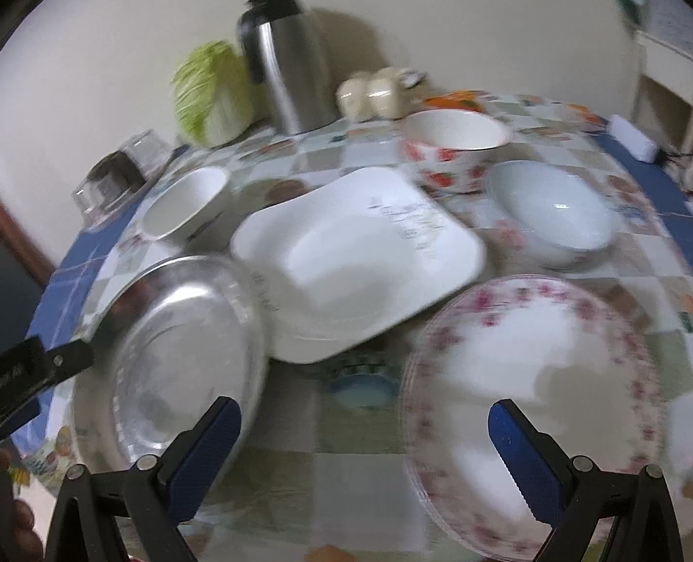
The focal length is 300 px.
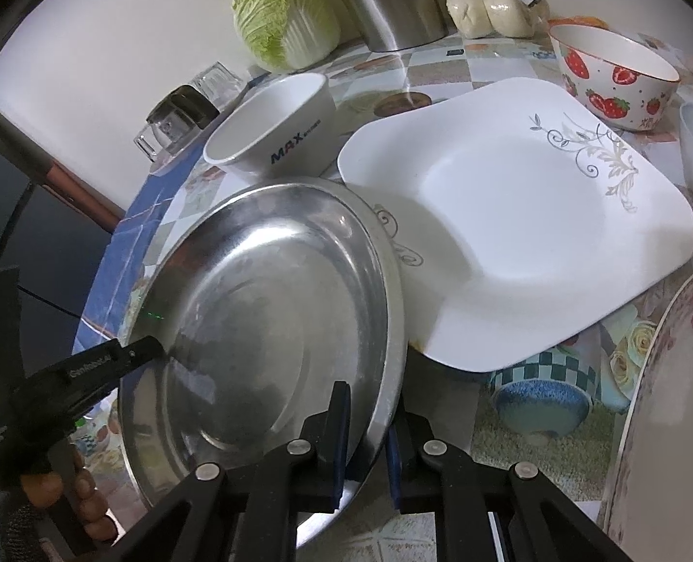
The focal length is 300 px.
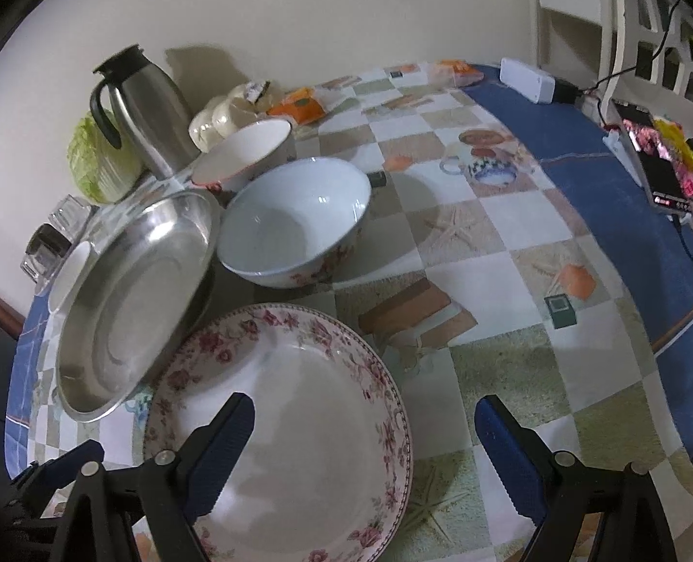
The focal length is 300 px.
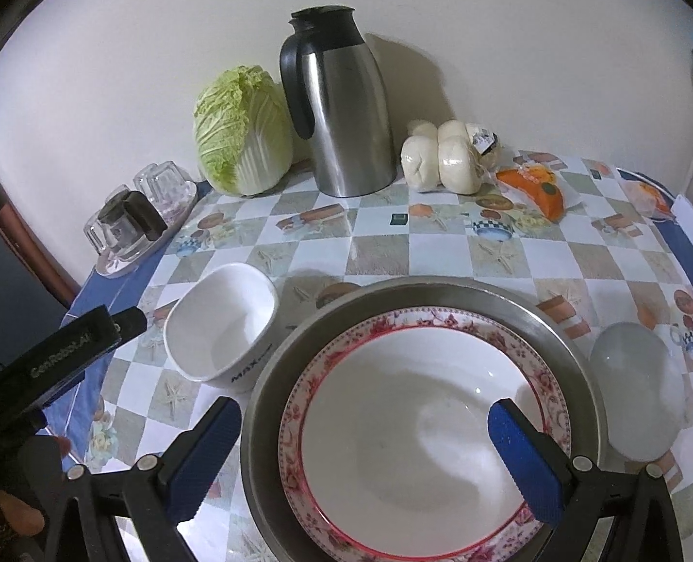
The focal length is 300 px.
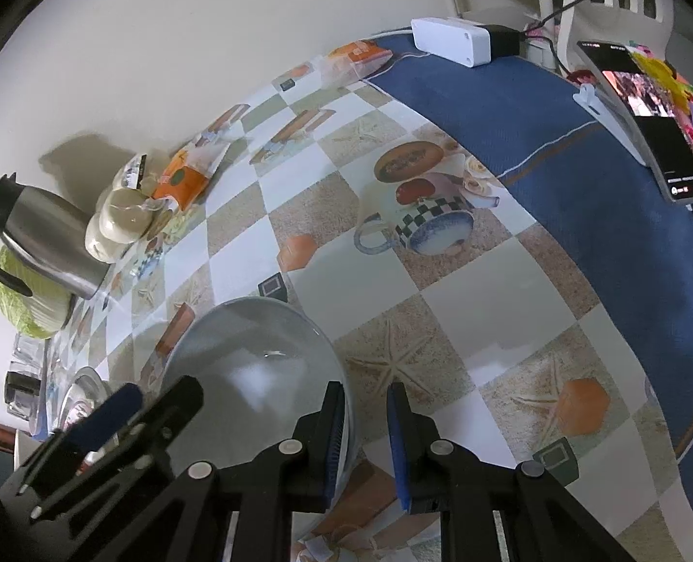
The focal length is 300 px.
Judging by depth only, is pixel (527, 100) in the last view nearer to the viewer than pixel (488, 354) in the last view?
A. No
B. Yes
A. No
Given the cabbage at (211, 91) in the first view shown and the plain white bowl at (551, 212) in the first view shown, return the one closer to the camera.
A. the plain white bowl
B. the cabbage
A. the plain white bowl
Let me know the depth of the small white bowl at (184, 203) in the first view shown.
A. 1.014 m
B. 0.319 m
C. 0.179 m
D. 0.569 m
B. 0.319 m
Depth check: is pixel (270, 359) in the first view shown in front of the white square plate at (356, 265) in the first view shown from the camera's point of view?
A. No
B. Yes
B. Yes
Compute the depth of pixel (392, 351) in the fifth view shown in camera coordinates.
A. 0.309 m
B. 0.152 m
B. 0.152 m
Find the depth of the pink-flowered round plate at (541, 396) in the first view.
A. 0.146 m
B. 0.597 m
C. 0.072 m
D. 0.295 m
A. 0.146 m
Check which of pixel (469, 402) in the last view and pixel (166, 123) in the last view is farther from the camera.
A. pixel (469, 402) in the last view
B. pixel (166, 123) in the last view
B. pixel (166, 123) in the last view
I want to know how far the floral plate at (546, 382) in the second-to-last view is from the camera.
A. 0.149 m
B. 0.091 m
A. 0.149 m
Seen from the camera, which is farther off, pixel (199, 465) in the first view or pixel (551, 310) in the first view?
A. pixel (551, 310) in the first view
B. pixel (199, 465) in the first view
A. pixel (551, 310) in the first view
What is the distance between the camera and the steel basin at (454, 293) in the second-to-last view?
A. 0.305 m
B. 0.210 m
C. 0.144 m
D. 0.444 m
B. 0.210 m
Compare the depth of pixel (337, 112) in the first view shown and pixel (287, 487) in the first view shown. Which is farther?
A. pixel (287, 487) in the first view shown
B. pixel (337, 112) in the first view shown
B. pixel (337, 112) in the first view shown
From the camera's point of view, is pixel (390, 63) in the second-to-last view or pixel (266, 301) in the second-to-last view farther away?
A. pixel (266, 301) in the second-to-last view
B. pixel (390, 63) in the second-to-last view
B. pixel (390, 63) in the second-to-last view
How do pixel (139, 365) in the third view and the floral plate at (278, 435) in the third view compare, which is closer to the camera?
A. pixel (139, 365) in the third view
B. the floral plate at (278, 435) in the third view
B. the floral plate at (278, 435) in the third view
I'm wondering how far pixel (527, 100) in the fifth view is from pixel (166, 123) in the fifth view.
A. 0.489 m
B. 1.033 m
A. 0.489 m
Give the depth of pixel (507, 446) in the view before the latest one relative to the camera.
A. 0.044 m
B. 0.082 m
B. 0.082 m
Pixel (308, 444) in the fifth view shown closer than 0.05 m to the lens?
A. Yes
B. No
B. No
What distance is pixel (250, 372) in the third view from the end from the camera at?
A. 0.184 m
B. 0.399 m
A. 0.184 m
